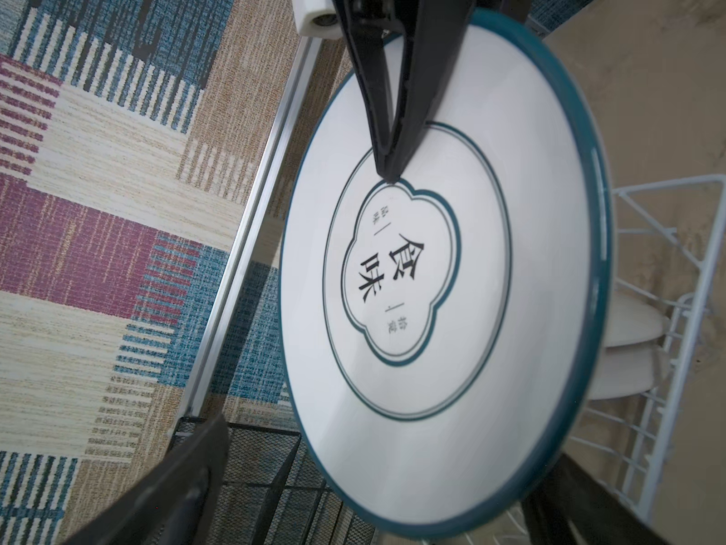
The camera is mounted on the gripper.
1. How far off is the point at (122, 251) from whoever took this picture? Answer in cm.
Approx. 45.9 cm
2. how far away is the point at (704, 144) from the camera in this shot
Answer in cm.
Approx. 26.8 cm
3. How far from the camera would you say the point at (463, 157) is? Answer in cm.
Approx. 10.8 cm
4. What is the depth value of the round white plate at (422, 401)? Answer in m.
Approx. 0.117 m
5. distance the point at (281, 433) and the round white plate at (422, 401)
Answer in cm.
Approx. 47.1 cm
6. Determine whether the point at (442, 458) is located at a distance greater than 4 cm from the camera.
Yes
